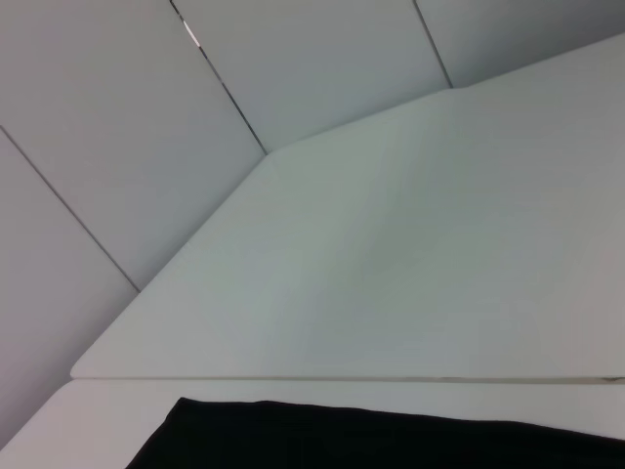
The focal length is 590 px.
Input: Range to the spot at pixel (91,174) in m? Answer in a sentence.
Output: In camera coordinates, the spot at pixel (91,174) has a depth of 0.923 meters.
Input: At what distance from the camera does the spot at pixel (37,303) appear in m? Answer in a sentence.
Output: The depth of the spot at pixel (37,303) is 0.847 meters.
Input: Is the spot at pixel (570,245) nearer than 0.29 meters to the camera or not?
Output: no
Input: Need depth of the spot at pixel (21,303) from the camera. Use m. Answer in a sentence.
Output: The spot at pixel (21,303) lies at roughly 0.830 meters from the camera.
Input: How far is the spot at pixel (570,245) to the spot at pixel (91,174) in m? Answer in a sentence.
Output: The Euclidean distance from the spot at pixel (570,245) to the spot at pixel (91,174) measures 0.713 meters.
Input: How far from the camera would you say the spot at pixel (214,282) is in m? Answer in a sentence.
Output: From where the picture was taken, the spot at pixel (214,282) is about 0.820 meters away.
Input: Which sits further from the lens, the spot at pixel (580,115) or the spot at pixel (376,341)? Answer in a sentence.
Output: Comparing how far the spot at pixel (376,341) and the spot at pixel (580,115) are from the camera, the farther is the spot at pixel (580,115).
Input: need distance the spot at pixel (376,341) to the spot at pixel (37,303)
Use m. Answer in a sentence.
Output: The real-world distance between the spot at pixel (376,341) and the spot at pixel (37,303) is approximately 0.553 meters.
